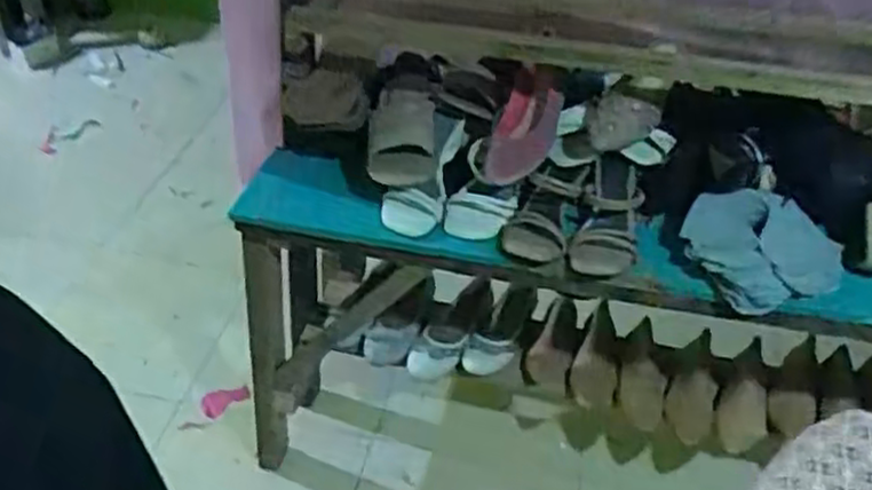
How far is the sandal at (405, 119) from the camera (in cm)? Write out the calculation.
Endpoints: (404, 51), (403, 187)
Actual span ≈ 20.4 cm
Span in the image = √((404 - 403)² + (187 - 51)²) = 136 px
Focal length ≈ 840 px
Distance from the camera = focal length × actual span / span in the image = 840 × 20.4 / 136 = 126.0 cm
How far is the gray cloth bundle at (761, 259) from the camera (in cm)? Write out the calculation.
Endpoints: (683, 251), (841, 251)
Actual span ≈ 21.3 cm
Span in the image = 841 - 683 = 158 px
Distance from the camera = focal length × actual span / span in the image = 840 × 21.3 / 158 = 113.2 cm
